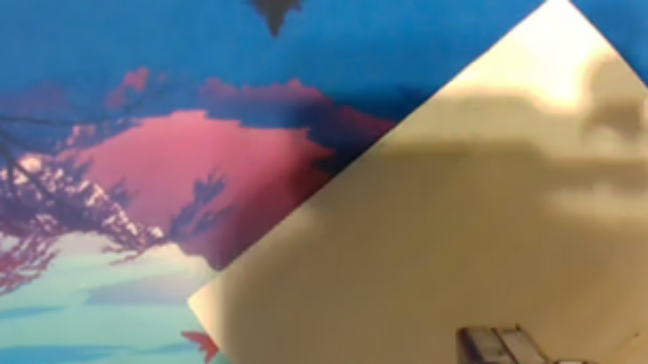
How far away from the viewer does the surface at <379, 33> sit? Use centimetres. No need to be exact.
41 centimetres.
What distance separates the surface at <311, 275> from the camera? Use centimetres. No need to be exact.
43 centimetres.
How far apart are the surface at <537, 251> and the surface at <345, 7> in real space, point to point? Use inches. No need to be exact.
5 inches.
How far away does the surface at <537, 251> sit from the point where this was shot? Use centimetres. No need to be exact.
43 centimetres.
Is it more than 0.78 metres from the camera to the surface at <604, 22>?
No.
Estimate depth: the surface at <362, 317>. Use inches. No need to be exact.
17 inches.
